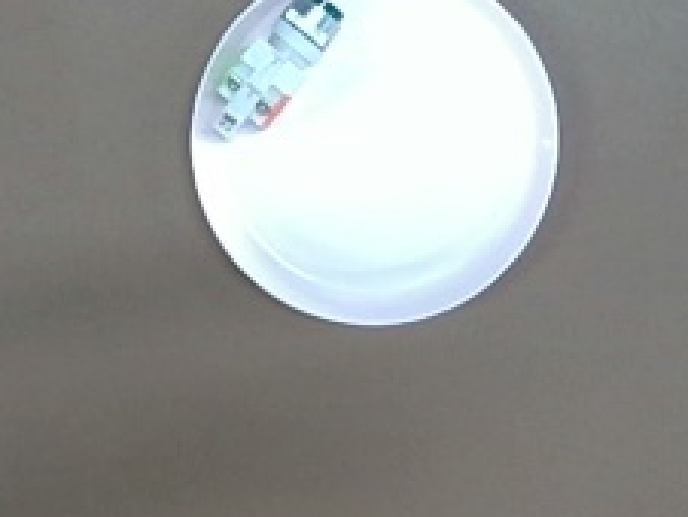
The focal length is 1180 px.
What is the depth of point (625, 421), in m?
0.628
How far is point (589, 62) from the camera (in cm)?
59.5
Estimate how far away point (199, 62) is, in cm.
60.3
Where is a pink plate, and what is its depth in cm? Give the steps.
Position in the image: (409, 205)
Edges: (190, 141), (558, 141)
Size in pixels = 558 - 190 = 368 px
Physical size ~ 18.5 cm
Depth = focal length * physical size / size in pixels = 1180 * 18.5 / 368 = 59.3 cm
